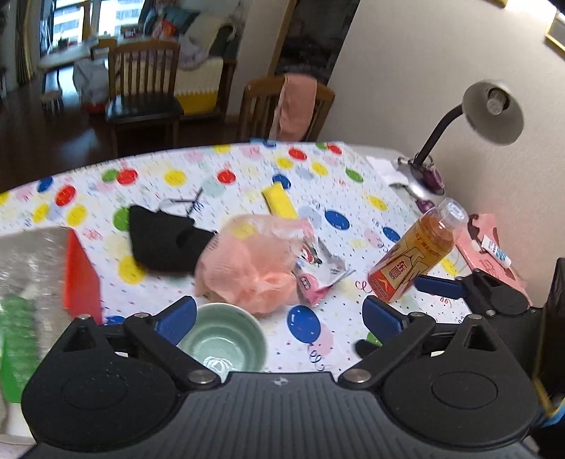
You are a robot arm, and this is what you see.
- In this picture, how far from the camera is pixel (418, 322), in mm? Reply in plain English.
- The distance between the camera and pixel (418, 322) comes out to 85 mm.
- Give an estimate of the distance between pixel (418, 322) and pixel (54, 204). Measure in mm. Reply in plain English.
- Straight-line distance, pixel (418, 322) to pixel (54, 204): 502 mm.
- How far is pixel (391, 267) away from pixel (261, 13), in mm? Reply in plain English.
- The distance separating pixel (391, 267) and pixel (261, 13) is roughly 1923 mm.
- Which lies at the greater depth: pixel (221, 357) or pixel (87, 237)? Reply in plain English.
- Looking at pixel (221, 357) and pixel (87, 237), the one further back is pixel (87, 237).
- What depth would a depth sensor at the camera report for pixel (54, 204), in mm? Reply in plain English.
- From the viewpoint of this photo, pixel (54, 204) is 325 mm away.
- Pixel (391, 267) or pixel (261, 13), farther from camera? Reply in plain English.
- Of pixel (391, 267) and pixel (261, 13), the one farther from the camera is pixel (261, 13).
